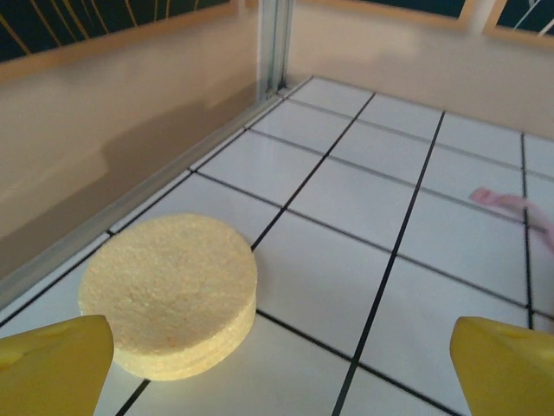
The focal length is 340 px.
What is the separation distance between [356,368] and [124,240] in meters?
0.16

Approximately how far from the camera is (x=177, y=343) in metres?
0.17

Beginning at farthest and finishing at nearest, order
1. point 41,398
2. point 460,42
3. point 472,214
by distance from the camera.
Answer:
point 460,42 > point 472,214 > point 41,398

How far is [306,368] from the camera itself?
202 mm

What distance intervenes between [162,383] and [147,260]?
0.231 ft

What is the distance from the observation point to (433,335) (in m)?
0.22

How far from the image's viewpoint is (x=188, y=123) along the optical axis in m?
0.43

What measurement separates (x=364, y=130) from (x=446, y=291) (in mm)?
232

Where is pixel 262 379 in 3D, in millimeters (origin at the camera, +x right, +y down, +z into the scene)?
(-7, 97, 196)

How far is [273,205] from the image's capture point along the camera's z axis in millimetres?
308

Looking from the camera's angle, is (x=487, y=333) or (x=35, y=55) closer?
(x=487, y=333)

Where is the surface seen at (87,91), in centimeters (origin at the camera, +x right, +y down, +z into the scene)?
(-16.3, -10.3, 29.5)

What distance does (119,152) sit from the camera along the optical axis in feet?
1.14

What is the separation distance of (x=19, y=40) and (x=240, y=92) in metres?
0.30

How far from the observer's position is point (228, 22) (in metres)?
0.43

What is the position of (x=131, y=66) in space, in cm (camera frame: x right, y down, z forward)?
(-13.8, -13.8, 32.5)

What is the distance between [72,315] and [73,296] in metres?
0.01

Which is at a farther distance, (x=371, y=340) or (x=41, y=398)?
(x=371, y=340)

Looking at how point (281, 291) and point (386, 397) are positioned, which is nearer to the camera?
point (386, 397)

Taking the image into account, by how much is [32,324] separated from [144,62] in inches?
9.94

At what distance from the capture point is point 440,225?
303 mm

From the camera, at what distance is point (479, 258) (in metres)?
0.28

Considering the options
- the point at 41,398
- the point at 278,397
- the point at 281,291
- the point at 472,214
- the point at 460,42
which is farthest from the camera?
the point at 460,42
